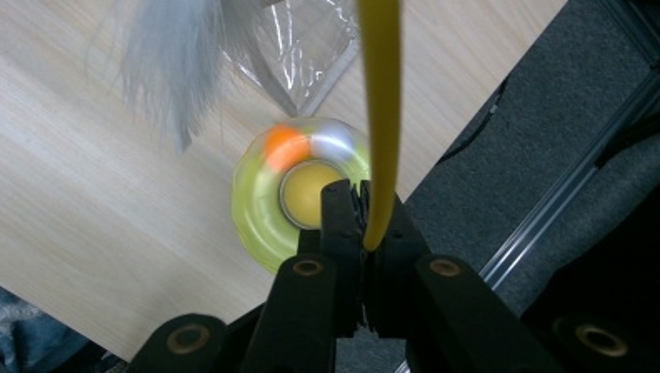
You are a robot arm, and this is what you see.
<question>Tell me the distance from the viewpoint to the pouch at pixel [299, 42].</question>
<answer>319 millimeters</answer>
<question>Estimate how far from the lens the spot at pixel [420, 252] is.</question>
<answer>80 millimeters</answer>
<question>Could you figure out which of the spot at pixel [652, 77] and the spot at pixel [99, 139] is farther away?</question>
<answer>the spot at pixel [652, 77]</answer>
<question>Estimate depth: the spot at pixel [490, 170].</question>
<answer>1082 millimeters</answer>
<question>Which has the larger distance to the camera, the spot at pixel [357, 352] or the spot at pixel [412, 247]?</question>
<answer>the spot at pixel [357, 352]</answer>
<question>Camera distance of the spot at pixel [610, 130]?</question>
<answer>1135 millimeters</answer>
